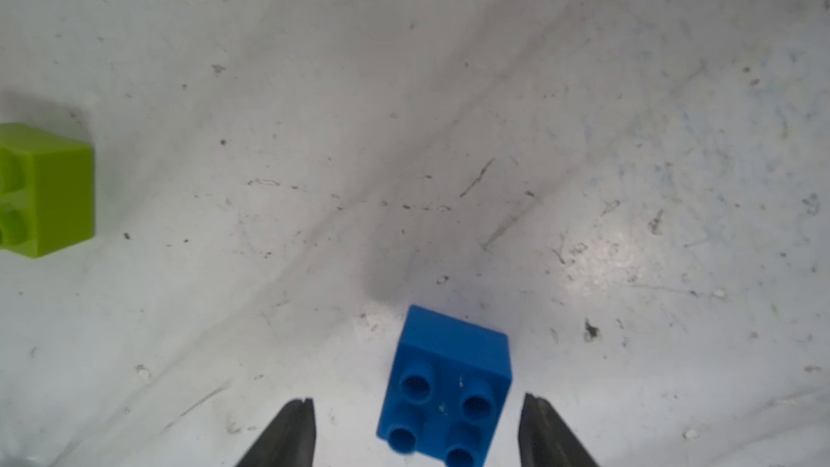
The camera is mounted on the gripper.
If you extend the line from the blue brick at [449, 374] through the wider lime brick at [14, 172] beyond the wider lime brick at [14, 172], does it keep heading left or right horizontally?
left
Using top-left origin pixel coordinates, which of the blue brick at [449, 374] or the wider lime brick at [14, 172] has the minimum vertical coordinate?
the wider lime brick
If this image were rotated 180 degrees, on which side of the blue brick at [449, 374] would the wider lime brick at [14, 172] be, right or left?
right
